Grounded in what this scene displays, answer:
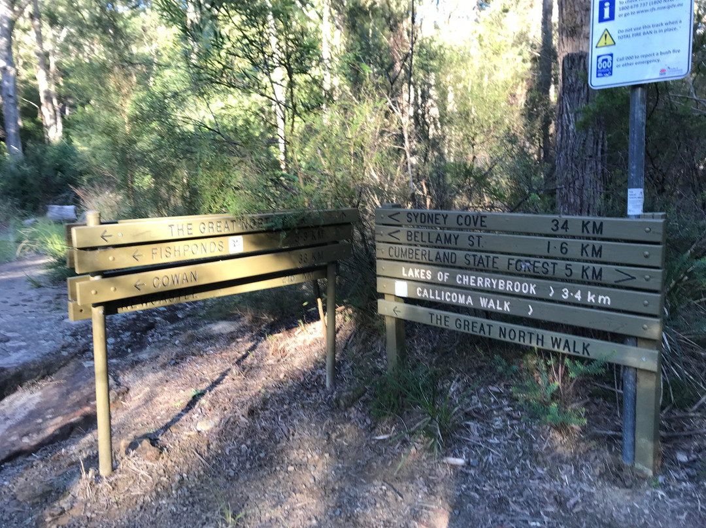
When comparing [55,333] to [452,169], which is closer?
[452,169]

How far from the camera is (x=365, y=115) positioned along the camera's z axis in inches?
199

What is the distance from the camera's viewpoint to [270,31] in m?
5.02

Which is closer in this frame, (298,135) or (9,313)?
(298,135)

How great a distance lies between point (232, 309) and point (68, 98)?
106 feet

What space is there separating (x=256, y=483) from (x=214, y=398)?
1.21 meters

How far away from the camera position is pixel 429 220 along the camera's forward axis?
13.3 feet

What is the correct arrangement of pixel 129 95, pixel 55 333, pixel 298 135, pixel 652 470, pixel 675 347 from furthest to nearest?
pixel 129 95 > pixel 55 333 > pixel 298 135 > pixel 675 347 > pixel 652 470

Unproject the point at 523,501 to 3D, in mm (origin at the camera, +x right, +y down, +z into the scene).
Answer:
(954, 1326, 3154)

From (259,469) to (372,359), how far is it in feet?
4.66

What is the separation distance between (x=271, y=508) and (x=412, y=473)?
88 centimetres

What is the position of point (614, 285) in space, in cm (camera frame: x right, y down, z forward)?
(150, 13, 324)

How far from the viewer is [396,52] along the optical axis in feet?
22.9

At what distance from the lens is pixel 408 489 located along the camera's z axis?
337 centimetres

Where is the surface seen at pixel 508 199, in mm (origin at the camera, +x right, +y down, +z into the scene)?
(1476, -610, 5352)

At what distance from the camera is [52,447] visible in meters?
4.25

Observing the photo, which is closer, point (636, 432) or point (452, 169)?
point (636, 432)

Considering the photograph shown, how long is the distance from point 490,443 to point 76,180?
18870 mm

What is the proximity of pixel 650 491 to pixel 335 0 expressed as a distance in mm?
5997

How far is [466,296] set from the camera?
3.81m

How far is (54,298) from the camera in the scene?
26.5 feet

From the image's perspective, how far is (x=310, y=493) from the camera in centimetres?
346

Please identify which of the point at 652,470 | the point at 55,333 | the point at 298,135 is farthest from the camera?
the point at 55,333
